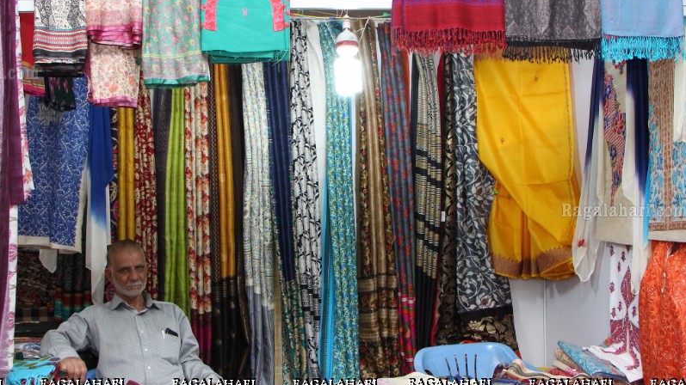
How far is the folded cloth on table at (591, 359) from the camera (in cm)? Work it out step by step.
Endpoints: (558, 342), (626, 380)
True size ≈ 35.1 cm
Size in pixels = √((626 − 558)² + (380 − 342)²) = 78 px
Focal length ≈ 740 px
Distance from the camera = focal length × true size ÷ size in pixels = 740 × 35.1 ÷ 78 = 333.0 cm
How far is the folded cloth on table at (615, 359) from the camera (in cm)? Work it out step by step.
Endpoints: (593, 345), (639, 380)
True size ≈ 25.4 cm
Size in pixels = √((639 − 593)² + (380 − 345)²) = 58 px
Distance from the camera = focal length × true size ÷ size in pixels = 740 × 25.4 ÷ 58 = 324.1 cm
